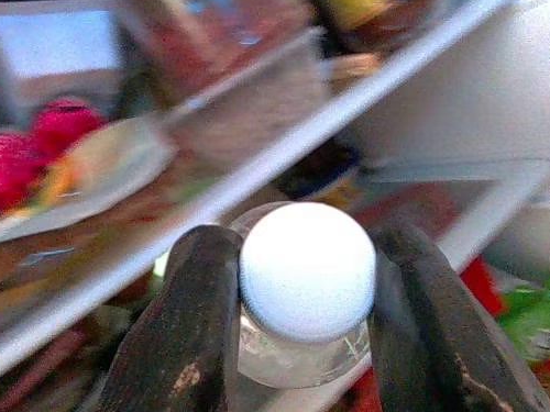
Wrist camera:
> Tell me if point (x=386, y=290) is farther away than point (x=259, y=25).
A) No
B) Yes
A
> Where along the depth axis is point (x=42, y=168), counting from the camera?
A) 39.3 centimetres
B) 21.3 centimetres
B
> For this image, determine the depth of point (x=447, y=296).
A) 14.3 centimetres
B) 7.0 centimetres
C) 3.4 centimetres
B
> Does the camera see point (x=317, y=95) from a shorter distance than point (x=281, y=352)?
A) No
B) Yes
A
